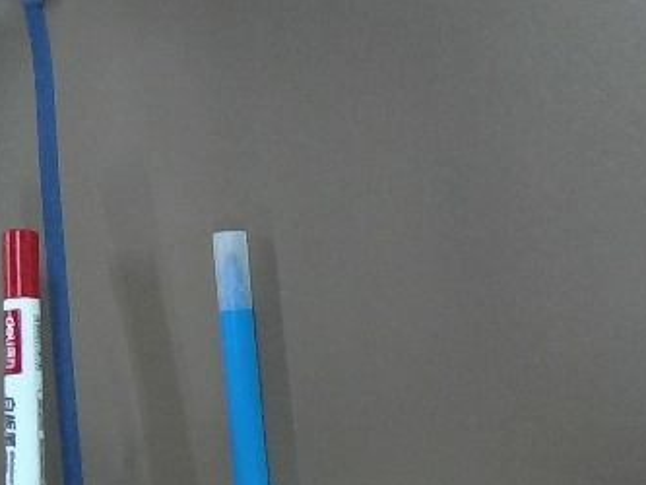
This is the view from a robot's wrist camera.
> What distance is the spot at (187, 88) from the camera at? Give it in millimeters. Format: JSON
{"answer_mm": 433}
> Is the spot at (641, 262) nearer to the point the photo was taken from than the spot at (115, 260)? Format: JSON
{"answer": true}
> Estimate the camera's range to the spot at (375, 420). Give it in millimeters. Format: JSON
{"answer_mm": 391}
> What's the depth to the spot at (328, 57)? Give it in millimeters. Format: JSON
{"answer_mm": 413}
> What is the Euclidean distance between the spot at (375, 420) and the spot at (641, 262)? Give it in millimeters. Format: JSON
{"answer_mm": 133}
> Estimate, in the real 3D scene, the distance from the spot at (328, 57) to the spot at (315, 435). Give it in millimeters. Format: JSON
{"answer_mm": 171}
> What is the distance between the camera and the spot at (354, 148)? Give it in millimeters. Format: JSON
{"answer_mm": 406}
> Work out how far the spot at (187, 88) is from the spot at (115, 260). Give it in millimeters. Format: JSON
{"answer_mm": 88}
